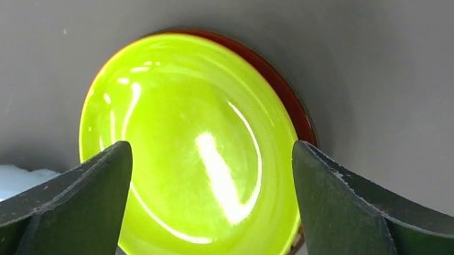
Is the lime-green plate at (211,220) less than 17 centimeters from where the fingers end?
yes

